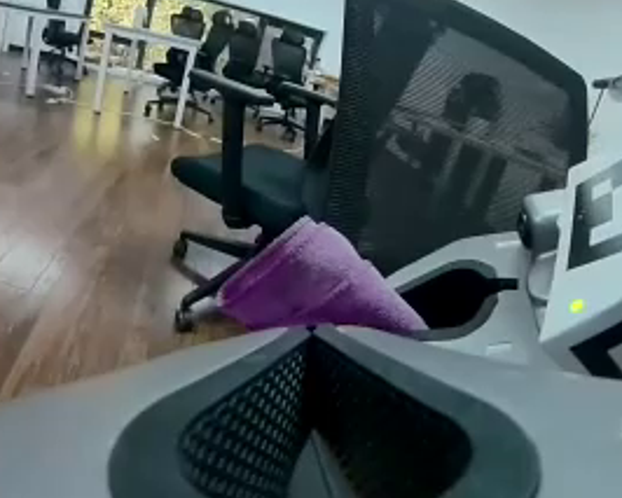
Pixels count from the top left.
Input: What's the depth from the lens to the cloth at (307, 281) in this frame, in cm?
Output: 18.8
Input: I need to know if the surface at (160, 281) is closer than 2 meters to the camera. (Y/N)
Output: Y.
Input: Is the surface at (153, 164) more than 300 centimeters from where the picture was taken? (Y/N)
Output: N.
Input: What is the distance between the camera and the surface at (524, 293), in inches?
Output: 6.2
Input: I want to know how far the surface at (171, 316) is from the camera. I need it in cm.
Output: 108.5
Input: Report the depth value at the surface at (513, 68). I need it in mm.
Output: 425
